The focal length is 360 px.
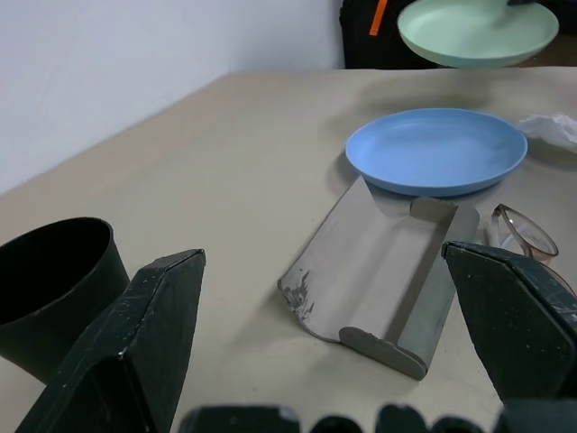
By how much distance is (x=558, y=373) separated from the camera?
0.201ft

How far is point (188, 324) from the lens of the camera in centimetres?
8.7

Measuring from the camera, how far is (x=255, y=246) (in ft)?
1.059

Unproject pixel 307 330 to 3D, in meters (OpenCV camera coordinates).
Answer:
(0.013, 0.077, 0.244)

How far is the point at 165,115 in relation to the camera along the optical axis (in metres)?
0.685

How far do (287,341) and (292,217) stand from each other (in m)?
0.139

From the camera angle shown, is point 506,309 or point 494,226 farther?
point 494,226

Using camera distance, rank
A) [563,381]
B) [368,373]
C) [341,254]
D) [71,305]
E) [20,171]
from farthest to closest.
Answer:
[20,171], [341,254], [368,373], [71,305], [563,381]

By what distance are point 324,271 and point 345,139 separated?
10.08 inches

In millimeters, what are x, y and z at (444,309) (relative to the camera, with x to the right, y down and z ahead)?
(98, 58, 223)

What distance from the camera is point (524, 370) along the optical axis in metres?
0.069

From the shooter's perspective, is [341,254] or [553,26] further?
[553,26]

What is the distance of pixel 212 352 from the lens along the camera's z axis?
239 mm

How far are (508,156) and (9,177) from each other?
0.714m

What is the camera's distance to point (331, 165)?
0.422 meters

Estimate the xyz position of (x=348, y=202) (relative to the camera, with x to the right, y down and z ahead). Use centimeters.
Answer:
(5.1, -1.3, 30.2)

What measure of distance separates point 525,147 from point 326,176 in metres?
0.198

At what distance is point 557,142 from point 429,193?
15.9 cm

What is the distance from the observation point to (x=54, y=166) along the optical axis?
62.7cm

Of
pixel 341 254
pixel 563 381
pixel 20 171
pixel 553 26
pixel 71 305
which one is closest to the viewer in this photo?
pixel 563 381

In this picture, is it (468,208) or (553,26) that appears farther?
(553,26)

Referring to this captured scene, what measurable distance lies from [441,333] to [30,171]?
0.673m

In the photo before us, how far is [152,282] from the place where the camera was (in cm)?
7.4
